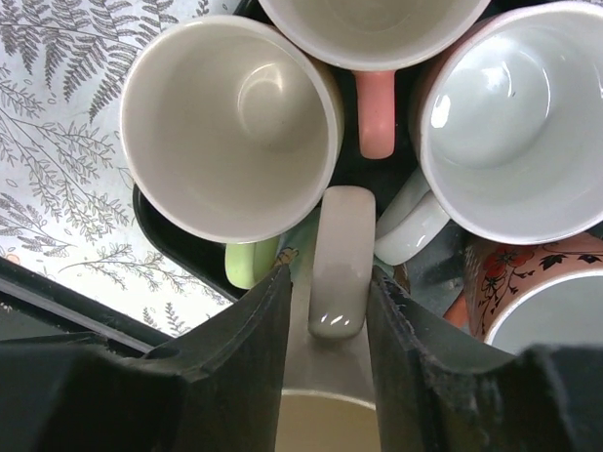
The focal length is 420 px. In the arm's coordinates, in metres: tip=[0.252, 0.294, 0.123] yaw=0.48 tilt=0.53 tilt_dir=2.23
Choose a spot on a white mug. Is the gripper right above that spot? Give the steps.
White mug: pixel (231, 102)
Where the gripper would land: (326, 274)
Offset right in the image ≈ -0.060 m
Offset up in the image ≈ 0.052 m
Image right, in the arm's axes = (cos(yaw), sin(yaw)) = (cos(0.48), sin(0.48)) = (0.887, 0.462)
Image up, in the arm's axes = (-sin(yaw), cos(yaw)) = (-0.462, 0.887)
Move = offset right × image right + offset up × image up = -0.060 × (0.887, 0.462) + 0.052 × (-0.462, 0.887) = (-0.077, 0.018) m
New position = tip + move = (0.252, 0.294) + (-0.077, 0.018) = (0.175, 0.312) m
Distance to move = √((-0.077)² + 0.018²) = 0.079 m
Lined up (within 0.02 m)? 0.079 ≥ 0.02, so no
